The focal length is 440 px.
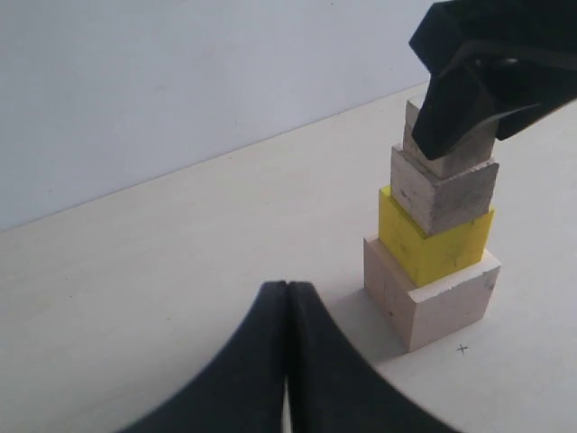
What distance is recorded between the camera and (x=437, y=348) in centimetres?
39.7

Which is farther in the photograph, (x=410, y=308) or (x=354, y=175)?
(x=354, y=175)

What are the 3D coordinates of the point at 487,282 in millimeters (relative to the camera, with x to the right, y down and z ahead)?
(165, 71, 369)

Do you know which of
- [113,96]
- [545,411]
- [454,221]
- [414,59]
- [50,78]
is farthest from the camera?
[414,59]

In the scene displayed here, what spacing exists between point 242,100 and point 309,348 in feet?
1.782

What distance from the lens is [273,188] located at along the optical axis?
57.4 centimetres

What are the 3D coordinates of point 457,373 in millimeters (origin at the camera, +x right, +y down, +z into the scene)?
(145, 150, 379)

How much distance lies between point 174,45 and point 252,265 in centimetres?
27.0

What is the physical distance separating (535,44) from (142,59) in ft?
1.435

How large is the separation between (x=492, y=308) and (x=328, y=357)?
393 millimetres

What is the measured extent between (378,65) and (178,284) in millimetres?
419

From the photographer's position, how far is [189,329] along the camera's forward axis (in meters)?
0.440

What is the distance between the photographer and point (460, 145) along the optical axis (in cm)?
26.2

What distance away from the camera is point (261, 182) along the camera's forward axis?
0.586 m

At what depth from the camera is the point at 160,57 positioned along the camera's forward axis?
0.520 meters

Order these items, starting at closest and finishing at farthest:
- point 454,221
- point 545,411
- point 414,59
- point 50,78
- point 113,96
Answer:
1. point 454,221
2. point 545,411
3. point 50,78
4. point 113,96
5. point 414,59

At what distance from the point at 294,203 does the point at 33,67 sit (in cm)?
32.2

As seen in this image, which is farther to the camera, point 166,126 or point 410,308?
point 166,126

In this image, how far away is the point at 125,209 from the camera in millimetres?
579

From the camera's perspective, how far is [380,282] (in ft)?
1.314

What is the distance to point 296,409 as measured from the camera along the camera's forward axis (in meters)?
0.088

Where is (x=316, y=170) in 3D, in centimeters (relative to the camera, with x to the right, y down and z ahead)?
(4.0, -3.4, 58.9)

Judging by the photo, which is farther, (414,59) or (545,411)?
(414,59)
